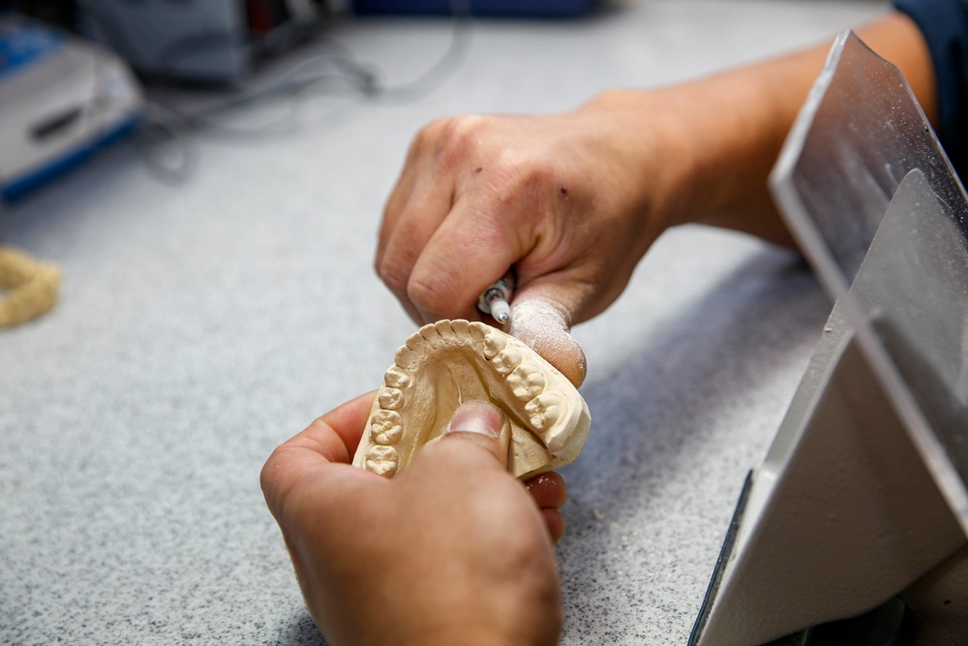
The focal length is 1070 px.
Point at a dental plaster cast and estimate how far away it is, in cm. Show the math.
Location: (473, 378)
Opposite edges: (377, 395), (588, 407)
Apparent span = sqrt((588 - 377)**2 + (407 - 395)**2) = 211 px
True span ~ 6.2 cm
Distance from the camera = focal length * true span / apparent span = 1070 * 6.2 / 211 = 31.4 cm
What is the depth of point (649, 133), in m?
0.394
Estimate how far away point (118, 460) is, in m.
0.403
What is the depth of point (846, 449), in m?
0.261
